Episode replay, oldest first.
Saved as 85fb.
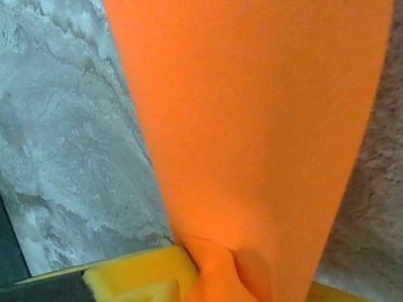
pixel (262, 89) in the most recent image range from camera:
0.093 meters
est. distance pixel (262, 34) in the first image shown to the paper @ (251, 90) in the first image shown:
0.014 meters
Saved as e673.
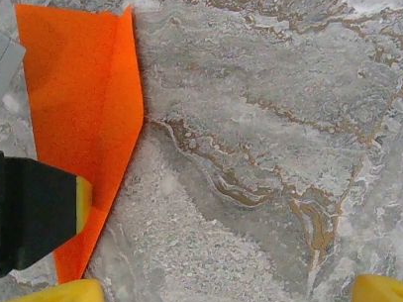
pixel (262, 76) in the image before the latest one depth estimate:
0.092 meters
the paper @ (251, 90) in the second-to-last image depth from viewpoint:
0.095 meters
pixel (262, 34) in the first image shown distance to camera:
0.088 meters
